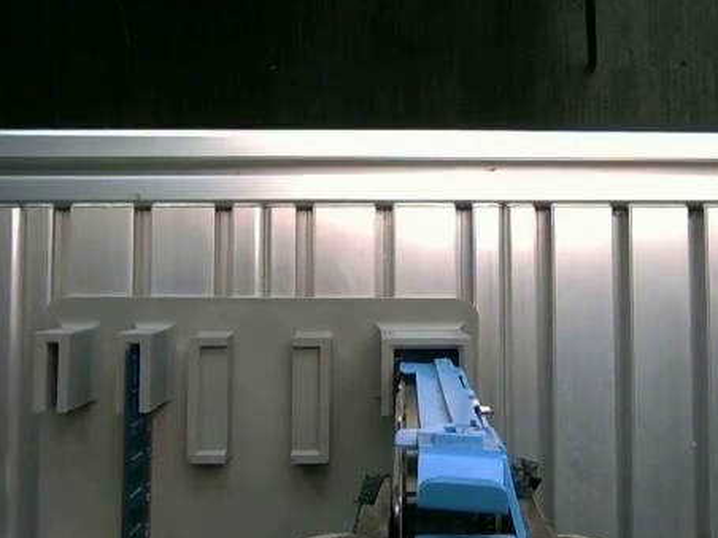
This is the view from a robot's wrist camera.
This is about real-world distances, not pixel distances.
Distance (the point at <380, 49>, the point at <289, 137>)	34.7 inches
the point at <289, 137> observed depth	12.2 inches
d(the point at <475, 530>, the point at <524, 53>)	44.1 inches
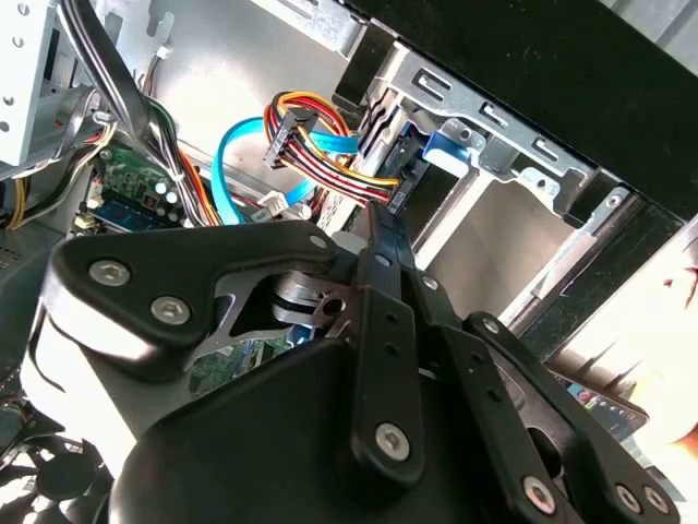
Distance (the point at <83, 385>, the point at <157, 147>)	7.9 inches
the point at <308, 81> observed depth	11.6 inches
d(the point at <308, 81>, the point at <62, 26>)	6.2 inches
